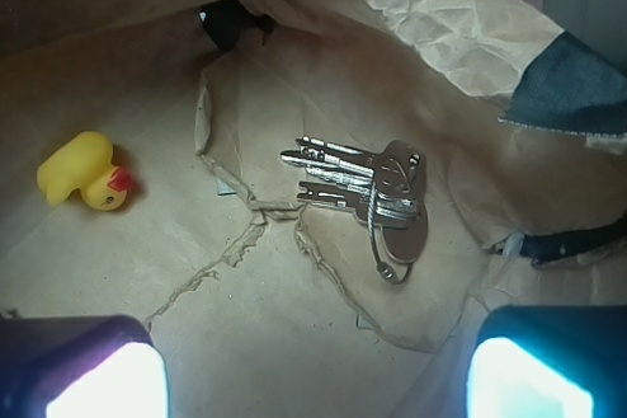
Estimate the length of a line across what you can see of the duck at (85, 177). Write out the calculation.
Actual size ≈ 2.7 cm
Edges: (48, 202), (112, 161)
Size in the image = √((112 - 48)² + (202 - 161)²) = 76 px
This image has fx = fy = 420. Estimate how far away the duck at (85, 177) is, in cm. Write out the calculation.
Depth = focal length · actual size / size in the image = 420 · 2.7 / 76 = 14.9 cm
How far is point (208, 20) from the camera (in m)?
0.182
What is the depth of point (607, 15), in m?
0.358
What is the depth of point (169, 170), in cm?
17.6
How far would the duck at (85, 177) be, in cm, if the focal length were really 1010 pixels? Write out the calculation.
Depth = focal length · actual size / size in the image = 1010 · 2.7 / 76 = 35.9 cm
